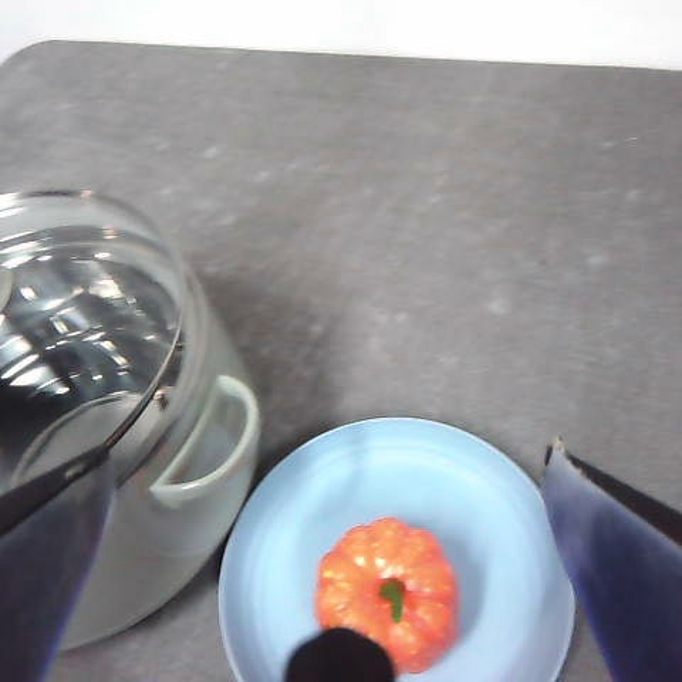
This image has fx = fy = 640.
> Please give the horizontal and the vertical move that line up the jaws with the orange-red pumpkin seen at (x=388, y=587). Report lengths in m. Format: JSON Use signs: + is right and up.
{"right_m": 0.030, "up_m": -0.163}
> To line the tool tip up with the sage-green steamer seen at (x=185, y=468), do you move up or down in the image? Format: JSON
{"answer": "down"}
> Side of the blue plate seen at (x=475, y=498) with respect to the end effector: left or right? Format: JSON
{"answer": "right"}
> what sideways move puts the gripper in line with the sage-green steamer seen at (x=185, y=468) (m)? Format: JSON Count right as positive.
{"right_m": -0.073}
